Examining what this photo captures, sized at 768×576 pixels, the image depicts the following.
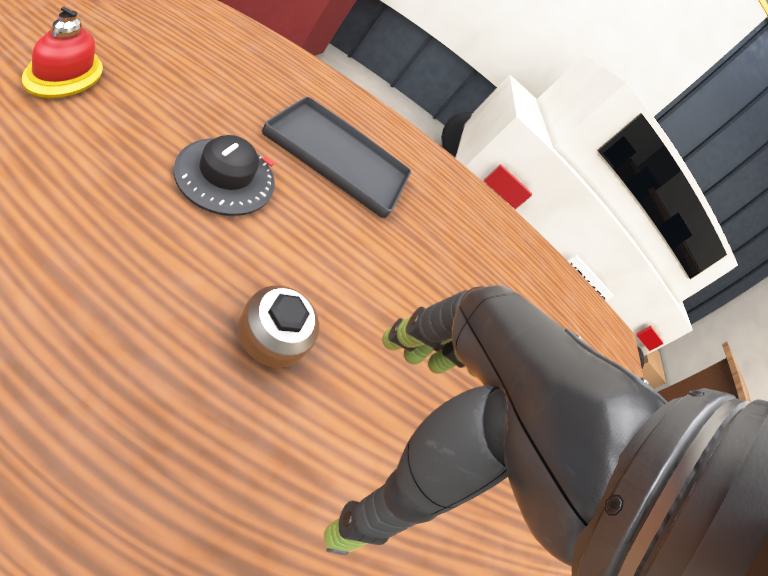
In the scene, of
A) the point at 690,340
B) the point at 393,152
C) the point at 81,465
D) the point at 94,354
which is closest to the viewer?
the point at 81,465

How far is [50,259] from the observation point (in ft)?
0.778

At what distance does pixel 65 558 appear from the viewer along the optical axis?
141 mm

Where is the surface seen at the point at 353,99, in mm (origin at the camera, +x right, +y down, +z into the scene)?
(-61, -375, 673)

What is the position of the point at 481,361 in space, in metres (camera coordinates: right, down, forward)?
(0.030, 0.022, 0.109)

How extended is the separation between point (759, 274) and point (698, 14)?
121.40 inches

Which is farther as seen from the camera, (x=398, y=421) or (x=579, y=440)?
(x=398, y=421)

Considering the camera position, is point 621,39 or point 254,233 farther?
point 621,39

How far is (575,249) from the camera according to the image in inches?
72.52

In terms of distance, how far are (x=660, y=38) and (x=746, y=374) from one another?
3.463 metres

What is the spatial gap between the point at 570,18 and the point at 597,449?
3.181 m

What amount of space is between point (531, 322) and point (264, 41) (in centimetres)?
78.5

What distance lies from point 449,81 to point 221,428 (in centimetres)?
320.3

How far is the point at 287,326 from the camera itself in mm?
289

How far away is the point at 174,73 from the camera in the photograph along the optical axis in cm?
43.5

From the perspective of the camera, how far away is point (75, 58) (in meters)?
0.283

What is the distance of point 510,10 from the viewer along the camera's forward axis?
84.99 inches

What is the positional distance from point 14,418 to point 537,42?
325.0 centimetres

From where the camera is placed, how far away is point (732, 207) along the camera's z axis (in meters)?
2.530

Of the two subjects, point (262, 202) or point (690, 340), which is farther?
point (690, 340)

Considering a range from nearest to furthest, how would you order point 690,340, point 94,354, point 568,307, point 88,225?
point 94,354, point 88,225, point 568,307, point 690,340

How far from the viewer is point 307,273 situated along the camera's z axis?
0.400m

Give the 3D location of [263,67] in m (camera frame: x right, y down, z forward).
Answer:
(-0.217, -0.398, 0.565)
